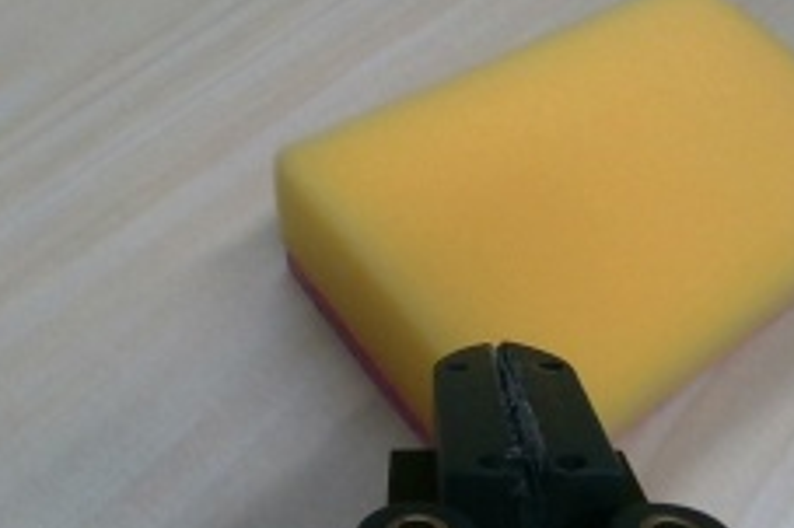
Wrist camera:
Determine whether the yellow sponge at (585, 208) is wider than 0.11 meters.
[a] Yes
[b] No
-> b
